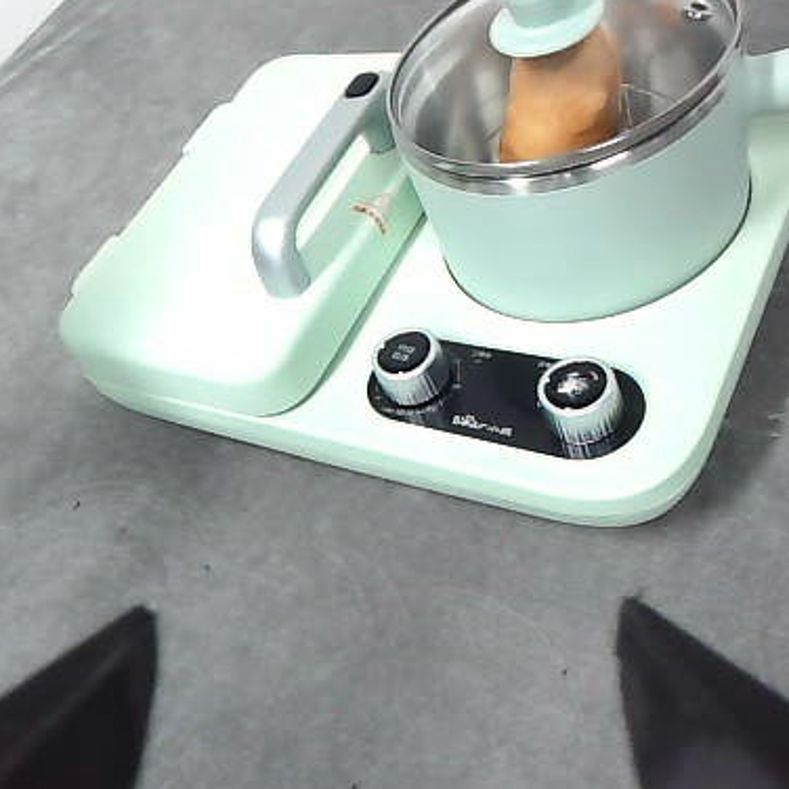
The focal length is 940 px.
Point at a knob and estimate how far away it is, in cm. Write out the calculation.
Location: (410, 359)
Opposite edges: (380, 383), (442, 352)
Size in the image = sqrt((442 - 380)^2 + (383 - 352)^2) = 69 px
True size ≈ 3.2 cm
Depth = focal length * true size / size in the image = 940 * 3.2 / 69 = 43.6 cm
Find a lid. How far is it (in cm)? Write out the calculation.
Location: (670, 7)
Opposite edges: (394, 74), (730, 64)
Size in the image = sqrt((730 - 394)^2 + (74 - 64)^2) = 336 px
True size ≈ 15.2 cm
Depth = focal length * true size / size in the image = 940 * 15.2 / 336 = 42.5 cm
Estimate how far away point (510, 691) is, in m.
0.403
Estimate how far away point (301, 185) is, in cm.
46.4
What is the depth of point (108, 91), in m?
0.880
